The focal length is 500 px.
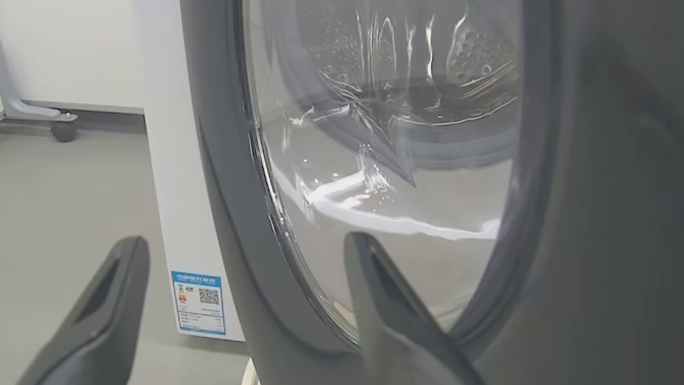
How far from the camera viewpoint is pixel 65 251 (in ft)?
2.72

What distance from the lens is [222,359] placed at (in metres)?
0.67

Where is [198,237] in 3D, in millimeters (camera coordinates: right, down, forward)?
(-170, 55, 576)

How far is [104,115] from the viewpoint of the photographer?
127.3cm

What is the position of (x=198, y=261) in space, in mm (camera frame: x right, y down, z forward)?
(-176, 87, 595)

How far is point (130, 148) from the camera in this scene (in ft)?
3.96

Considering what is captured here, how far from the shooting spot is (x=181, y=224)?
569mm

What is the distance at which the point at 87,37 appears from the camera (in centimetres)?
112.3

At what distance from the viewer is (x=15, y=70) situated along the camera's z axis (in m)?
1.17

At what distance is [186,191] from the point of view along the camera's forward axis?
0.54 meters

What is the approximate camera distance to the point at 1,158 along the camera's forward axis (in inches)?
44.18
